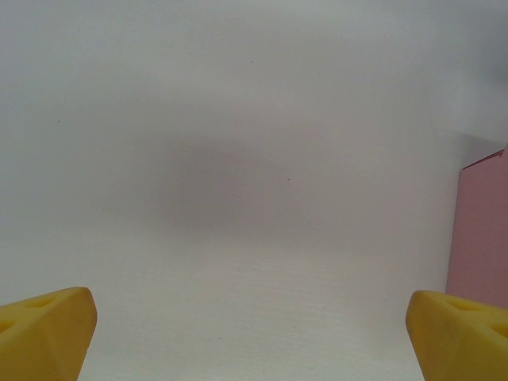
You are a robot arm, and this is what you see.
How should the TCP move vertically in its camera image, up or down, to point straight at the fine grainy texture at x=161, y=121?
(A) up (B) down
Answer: A
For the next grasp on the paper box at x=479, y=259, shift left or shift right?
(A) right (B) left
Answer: A
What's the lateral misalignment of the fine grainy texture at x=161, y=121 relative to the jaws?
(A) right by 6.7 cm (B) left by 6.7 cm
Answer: B
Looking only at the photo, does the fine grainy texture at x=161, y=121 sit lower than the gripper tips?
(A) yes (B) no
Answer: B
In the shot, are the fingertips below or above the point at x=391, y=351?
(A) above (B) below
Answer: A
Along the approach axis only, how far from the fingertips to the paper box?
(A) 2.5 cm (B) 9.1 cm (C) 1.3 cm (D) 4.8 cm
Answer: B
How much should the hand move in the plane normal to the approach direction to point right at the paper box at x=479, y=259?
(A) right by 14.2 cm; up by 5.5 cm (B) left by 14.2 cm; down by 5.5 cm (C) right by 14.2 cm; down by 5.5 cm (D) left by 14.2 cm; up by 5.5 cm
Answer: C
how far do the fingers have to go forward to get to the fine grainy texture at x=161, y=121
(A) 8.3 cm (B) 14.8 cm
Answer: B
